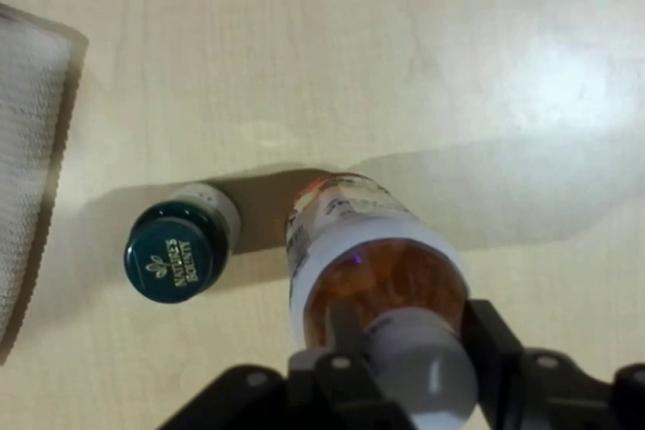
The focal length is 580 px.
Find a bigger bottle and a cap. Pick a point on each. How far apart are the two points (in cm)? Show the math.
Bigger bottle: pixel (371, 258), depth ≈ 19.2 cm
Cap: pixel (171, 268), depth ≈ 26.6 cm
Difference in the image plane ≈ 8.4 cm
Depth difference = 26.6 - 19.2 = 7.4 cm
Straight-line distance = √(difference in the image plane² + depth difference²) = √(8.4² + 7.4²) = 11.2 cm
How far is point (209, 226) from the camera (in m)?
0.28
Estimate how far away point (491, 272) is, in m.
0.38
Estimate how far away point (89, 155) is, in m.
0.36
